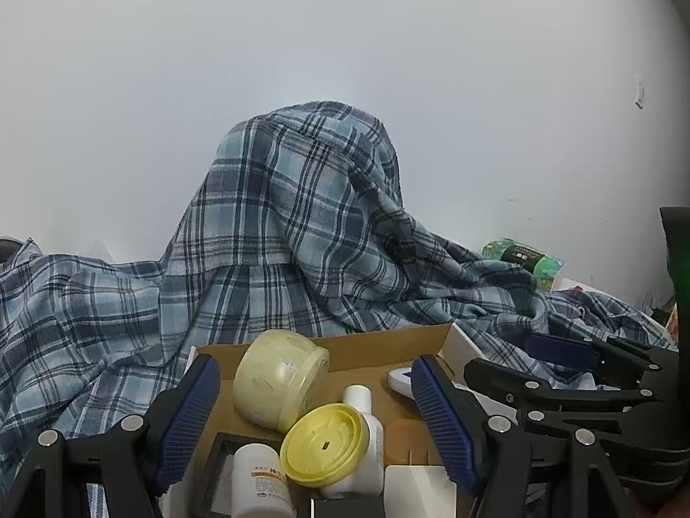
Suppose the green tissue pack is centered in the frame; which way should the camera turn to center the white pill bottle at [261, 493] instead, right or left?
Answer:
left
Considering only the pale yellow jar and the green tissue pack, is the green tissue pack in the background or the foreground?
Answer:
the background
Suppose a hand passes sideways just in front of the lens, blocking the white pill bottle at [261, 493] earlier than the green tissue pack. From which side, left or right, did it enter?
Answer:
left
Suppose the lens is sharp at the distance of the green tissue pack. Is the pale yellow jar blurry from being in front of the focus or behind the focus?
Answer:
in front of the focus
